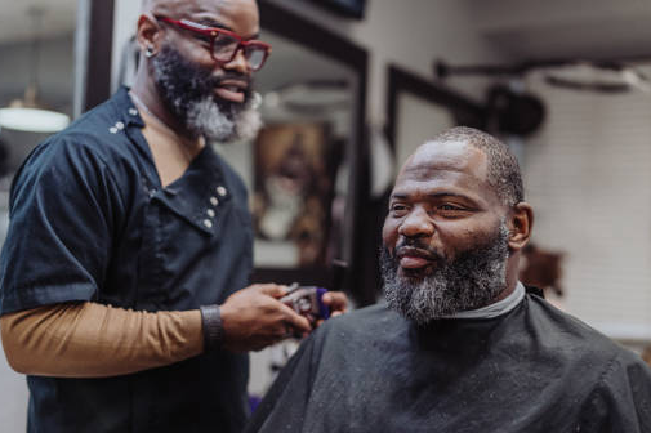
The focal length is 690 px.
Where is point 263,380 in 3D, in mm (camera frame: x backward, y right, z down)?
(-2701, -244, 650)

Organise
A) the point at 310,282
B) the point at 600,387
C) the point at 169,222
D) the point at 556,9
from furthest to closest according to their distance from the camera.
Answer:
the point at 556,9 → the point at 310,282 → the point at 169,222 → the point at 600,387

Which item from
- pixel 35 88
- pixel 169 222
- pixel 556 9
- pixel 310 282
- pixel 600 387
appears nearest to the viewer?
pixel 600 387

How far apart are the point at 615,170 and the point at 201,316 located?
4.37 meters

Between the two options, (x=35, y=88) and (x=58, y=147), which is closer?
(x=58, y=147)

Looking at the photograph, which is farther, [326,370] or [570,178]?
[570,178]

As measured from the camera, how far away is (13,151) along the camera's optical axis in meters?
1.90

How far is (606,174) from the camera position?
5.09 metres

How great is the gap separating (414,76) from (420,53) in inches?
9.2

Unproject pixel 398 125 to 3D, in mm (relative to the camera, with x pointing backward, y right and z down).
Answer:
(-4018, 430, -531)

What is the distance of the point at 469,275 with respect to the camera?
139cm

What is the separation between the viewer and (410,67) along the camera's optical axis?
4.12m

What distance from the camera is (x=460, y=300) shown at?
1.40 meters

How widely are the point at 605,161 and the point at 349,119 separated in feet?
8.24

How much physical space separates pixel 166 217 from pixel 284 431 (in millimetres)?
544

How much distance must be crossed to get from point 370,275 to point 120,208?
7.27 feet

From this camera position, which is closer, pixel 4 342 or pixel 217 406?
pixel 4 342

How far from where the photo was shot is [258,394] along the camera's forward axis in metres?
2.60

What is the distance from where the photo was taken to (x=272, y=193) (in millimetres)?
3197

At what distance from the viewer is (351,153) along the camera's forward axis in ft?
11.6

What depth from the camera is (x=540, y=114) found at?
5.22 meters

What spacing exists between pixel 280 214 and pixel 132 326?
185cm

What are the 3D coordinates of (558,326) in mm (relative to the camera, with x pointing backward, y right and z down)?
(-1429, 490, 232)
